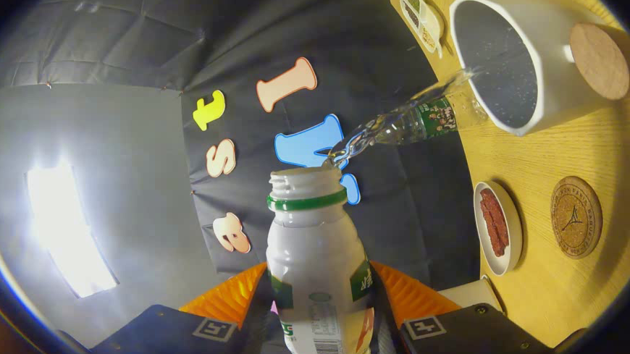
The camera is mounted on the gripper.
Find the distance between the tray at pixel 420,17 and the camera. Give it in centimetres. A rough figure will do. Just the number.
31
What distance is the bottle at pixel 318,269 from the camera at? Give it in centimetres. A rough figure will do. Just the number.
10
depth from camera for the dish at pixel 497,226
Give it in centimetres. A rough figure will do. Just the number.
30
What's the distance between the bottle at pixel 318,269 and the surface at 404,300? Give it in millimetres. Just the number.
43
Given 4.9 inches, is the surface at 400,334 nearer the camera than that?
Yes
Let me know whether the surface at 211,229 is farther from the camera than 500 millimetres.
Yes
